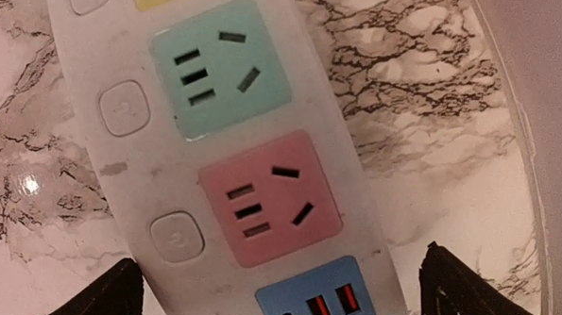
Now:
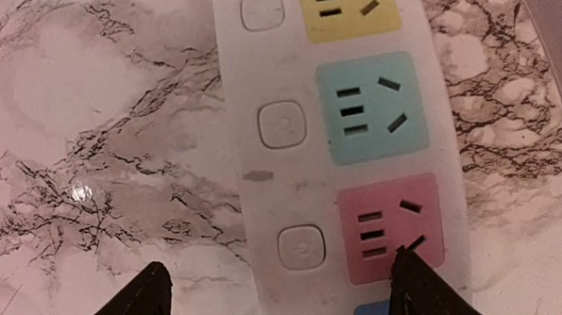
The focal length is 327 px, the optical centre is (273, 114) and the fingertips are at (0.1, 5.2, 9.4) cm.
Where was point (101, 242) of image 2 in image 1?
[8, 230]
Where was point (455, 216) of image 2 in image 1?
[345, 174]
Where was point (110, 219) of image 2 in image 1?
[12, 204]
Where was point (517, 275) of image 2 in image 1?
[447, 225]
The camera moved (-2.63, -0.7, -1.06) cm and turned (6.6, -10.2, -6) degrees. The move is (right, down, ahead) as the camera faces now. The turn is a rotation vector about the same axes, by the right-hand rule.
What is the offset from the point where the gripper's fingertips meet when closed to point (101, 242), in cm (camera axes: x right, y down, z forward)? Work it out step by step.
Same point in image 1: (8, 230)
Lens distortion: too large to triangulate
Estimated depth: about 14.2 cm
Right of the camera: about -8.8 cm
Down from the camera: about 6.5 cm
From the fingertips = (right, down, depth) - fingertips = (-8.8, 6.5, 14.2) - (0.1, 5.2, 9.4) = (-8.9, 1.3, 4.8) cm
Between the fingers? no
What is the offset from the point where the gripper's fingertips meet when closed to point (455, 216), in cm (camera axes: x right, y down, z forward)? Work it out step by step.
Same point in image 1: (345, 174)
Lens distortion: too large to triangulate
Estimated depth: about 9.3 cm
Right of the camera: about 6.0 cm
Down from the camera: about 3.4 cm
From the fingertips = (right, down, depth) - fingertips = (6.0, 3.4, 9.3) - (0.1, 5.2, 9.4) = (5.9, -1.8, -0.1) cm
Between the fingers? no
